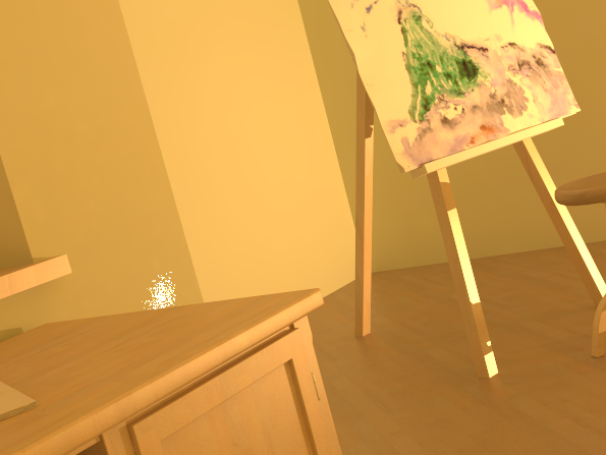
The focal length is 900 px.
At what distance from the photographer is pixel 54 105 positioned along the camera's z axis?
193 centimetres

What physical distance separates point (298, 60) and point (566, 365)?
2.85 meters

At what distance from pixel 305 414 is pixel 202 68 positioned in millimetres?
3416

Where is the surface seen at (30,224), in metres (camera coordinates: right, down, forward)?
(-0.56, -0.01, 1.83)

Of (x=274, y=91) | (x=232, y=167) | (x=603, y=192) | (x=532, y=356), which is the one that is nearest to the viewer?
(x=603, y=192)

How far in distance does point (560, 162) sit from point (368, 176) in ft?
4.75

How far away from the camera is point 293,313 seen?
133 centimetres

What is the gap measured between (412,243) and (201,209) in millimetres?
1475

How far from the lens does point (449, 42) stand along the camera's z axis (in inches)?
128

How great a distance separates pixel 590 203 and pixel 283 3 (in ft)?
9.33

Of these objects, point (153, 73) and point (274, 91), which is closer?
point (153, 73)

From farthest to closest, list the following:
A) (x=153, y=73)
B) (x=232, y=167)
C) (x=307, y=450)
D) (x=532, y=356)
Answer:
(x=232, y=167) → (x=153, y=73) → (x=532, y=356) → (x=307, y=450)

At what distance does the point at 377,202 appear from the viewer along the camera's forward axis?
17.6ft

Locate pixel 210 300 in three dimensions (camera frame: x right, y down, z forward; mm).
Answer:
(-448, 354, 4338)

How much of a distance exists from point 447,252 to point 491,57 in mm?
779

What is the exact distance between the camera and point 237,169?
4658 mm

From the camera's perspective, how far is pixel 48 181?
1886mm

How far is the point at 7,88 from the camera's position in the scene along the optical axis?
184cm

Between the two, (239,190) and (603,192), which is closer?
(603,192)

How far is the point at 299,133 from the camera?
5.16 metres

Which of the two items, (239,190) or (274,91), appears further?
(274,91)

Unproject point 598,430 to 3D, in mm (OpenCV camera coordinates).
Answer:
(775, 533, 2385)

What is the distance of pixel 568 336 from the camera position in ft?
10.7
